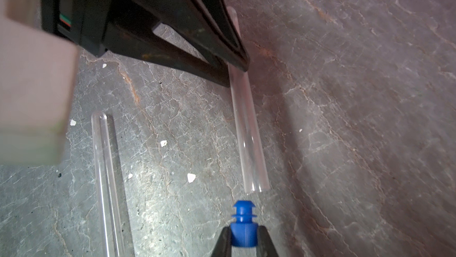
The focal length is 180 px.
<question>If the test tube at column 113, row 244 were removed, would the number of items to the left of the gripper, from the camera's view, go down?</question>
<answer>yes</answer>
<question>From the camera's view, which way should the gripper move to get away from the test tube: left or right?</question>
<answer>right</answer>
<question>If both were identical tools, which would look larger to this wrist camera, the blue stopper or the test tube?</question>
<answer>the blue stopper</answer>
